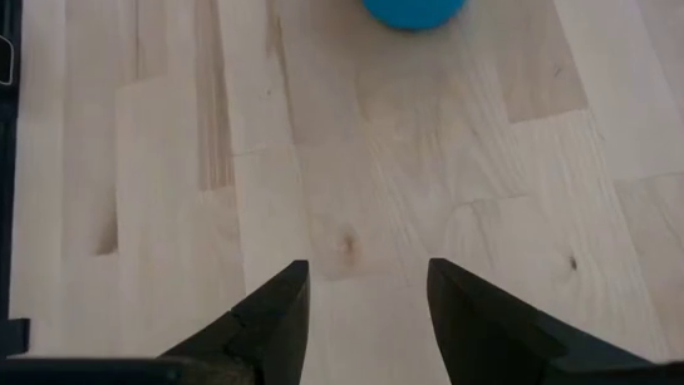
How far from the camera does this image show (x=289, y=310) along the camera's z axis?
7.4 centimetres

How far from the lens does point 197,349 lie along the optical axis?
59mm

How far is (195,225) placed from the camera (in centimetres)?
27.9

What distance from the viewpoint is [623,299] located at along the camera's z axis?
0.746ft

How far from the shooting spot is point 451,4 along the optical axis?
0.842 ft

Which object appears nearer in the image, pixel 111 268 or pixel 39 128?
pixel 111 268

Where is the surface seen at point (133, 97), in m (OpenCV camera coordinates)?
(-0.163, -0.075, 0.313)

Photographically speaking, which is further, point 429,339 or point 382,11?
point 382,11

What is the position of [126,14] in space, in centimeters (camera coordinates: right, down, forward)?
(-18.0, -14.8, 33.4)

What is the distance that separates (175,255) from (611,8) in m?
0.332

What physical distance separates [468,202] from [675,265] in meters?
0.115

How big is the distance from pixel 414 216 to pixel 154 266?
0.181m

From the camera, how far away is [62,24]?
343mm

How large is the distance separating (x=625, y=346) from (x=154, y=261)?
0.293 meters

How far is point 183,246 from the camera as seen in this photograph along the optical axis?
276 millimetres

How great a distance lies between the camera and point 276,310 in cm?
7.3

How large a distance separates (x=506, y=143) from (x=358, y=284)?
128 mm

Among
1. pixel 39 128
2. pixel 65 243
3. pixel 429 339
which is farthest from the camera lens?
pixel 39 128

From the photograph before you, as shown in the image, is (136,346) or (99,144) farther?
(99,144)

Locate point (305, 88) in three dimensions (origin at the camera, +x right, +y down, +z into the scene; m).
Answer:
(-0.026, -0.074, 0.291)

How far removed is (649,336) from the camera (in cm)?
22.1

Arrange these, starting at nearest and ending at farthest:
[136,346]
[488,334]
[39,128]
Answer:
[488,334] < [136,346] < [39,128]

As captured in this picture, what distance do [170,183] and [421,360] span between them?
208 millimetres
